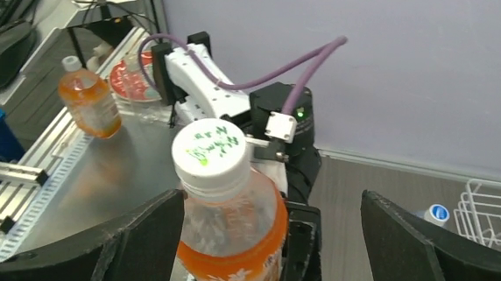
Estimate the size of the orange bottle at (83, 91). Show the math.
Physical size ≈ 20.2 cm
Edge pixels: (64, 59), (111, 136)
Size in pixels = √((111 - 64)² + (136 - 59)²) = 90 px
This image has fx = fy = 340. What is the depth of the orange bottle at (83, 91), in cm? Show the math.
Depth = focal length × physical size / size in pixels = 340 × 20.2 / 90 = 76.3 cm
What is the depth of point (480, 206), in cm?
76.8
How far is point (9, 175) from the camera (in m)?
0.74
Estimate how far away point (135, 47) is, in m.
1.08
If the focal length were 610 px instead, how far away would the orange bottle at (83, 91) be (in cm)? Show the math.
Depth = focal length × physical size / size in pixels = 610 × 20.2 / 90 = 136.9 cm
